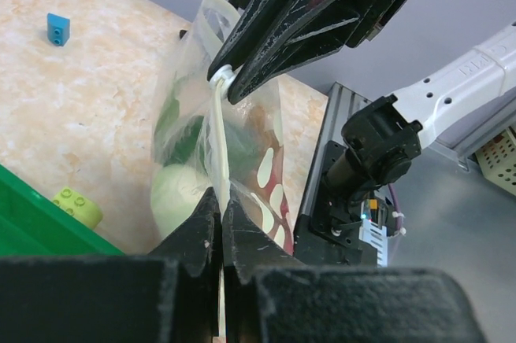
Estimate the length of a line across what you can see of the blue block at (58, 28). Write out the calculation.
True size ≈ 4.3 cm
Endpoints: (58, 16), (58, 46)
Size in pixels = 46 − 16 = 30 px
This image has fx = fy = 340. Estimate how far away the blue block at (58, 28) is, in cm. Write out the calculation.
Depth = focal length × true size / size in pixels = 340 × 4.3 / 30 = 48.7 cm
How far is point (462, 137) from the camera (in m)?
0.70
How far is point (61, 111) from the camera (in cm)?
43.5
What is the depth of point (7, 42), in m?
0.48
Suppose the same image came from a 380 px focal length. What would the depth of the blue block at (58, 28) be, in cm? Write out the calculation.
Depth = focal length × true size / size in pixels = 380 × 4.3 / 30 = 54.5 cm
